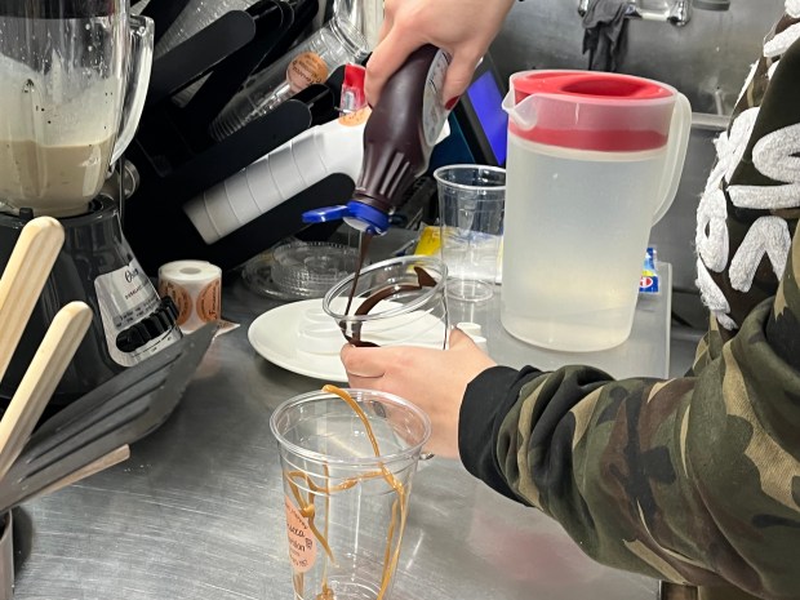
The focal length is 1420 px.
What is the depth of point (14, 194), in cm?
119.3
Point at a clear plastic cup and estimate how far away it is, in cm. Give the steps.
Pixel: (471, 227)
Edge pixels: (471, 165), (471, 301)
Apparent size = 301 - 165 = 136 px
Physical size ≈ 15.3 cm
Depth = focal length · physical size / apparent size = 1420 · 15.3 / 136 = 159.8 cm
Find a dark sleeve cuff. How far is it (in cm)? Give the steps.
Pixel: (488, 422)
Edge pixels: (479, 478), (498, 367)
Apparent size = √((498 - 479)² + (478 - 367)²) = 113 px
Physical size ≈ 8.5 cm
Depth = focal length · physical size / apparent size = 1420 · 8.5 / 113 = 106.8 cm
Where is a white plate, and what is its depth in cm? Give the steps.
Pixel: (325, 340)
Edge pixels: (250, 342), (444, 329)
Apparent size = √((444 - 250)² + (342 - 329)²) = 194 px
Physical size ≈ 18.8 cm
Depth = focal length · physical size / apparent size = 1420 · 18.8 / 194 = 137.6 cm
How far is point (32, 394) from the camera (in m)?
0.945
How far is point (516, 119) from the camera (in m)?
1.374
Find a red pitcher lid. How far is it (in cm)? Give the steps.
Pixel: (594, 110)
Edge pixels: (514, 103), (671, 116)
Apparent size = √((671 - 514)² + (116 - 103)²) = 158 px
Physical size ≈ 14.9 cm
Depth = focal length · physical size / apparent size = 1420 · 14.9 / 158 = 133.9 cm
